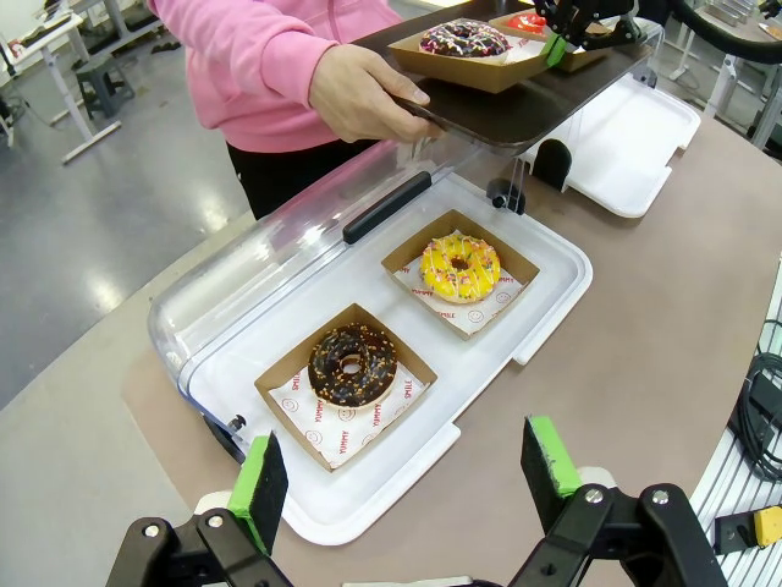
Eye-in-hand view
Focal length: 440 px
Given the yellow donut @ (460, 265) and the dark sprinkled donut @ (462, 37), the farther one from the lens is the yellow donut.
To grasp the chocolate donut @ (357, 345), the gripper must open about 0.09 m.
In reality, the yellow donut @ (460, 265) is 0.09 m wide.
